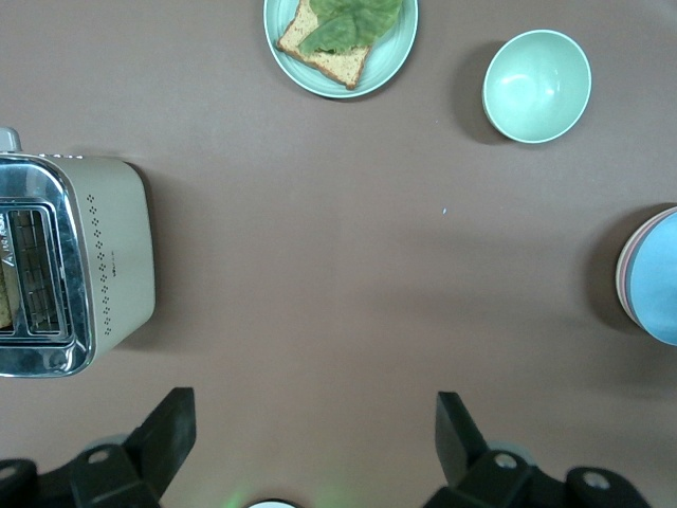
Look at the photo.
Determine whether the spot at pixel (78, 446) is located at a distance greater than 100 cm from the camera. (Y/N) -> N.
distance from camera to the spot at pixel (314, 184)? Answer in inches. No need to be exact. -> ~23 in.
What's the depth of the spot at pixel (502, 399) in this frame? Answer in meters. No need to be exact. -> ~0.65 m.
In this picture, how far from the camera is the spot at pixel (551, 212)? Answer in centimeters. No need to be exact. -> ~59 cm.
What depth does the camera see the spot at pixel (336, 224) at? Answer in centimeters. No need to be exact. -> ~60 cm.
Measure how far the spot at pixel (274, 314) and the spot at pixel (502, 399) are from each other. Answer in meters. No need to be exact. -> ~0.39 m.
